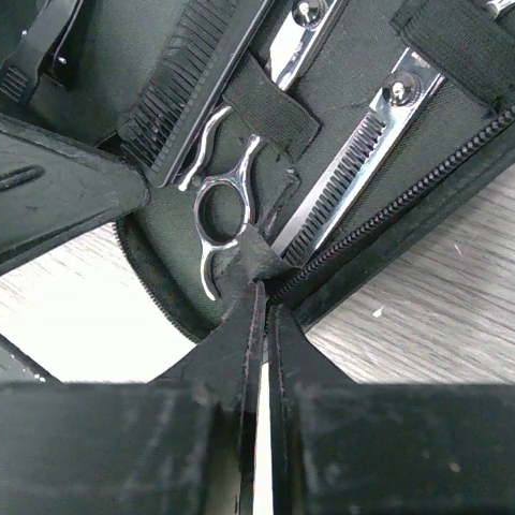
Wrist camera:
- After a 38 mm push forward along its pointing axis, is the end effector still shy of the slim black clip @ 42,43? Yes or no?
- yes
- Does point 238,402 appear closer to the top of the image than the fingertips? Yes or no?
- No.
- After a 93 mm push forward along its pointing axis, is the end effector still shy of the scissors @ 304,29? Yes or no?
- no
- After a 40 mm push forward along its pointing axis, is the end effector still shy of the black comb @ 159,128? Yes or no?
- yes
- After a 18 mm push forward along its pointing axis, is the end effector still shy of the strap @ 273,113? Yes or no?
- yes
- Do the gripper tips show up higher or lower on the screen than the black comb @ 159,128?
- Lower.
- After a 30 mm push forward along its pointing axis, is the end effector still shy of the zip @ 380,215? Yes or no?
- no
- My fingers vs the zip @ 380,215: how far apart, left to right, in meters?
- 0.033 m right.
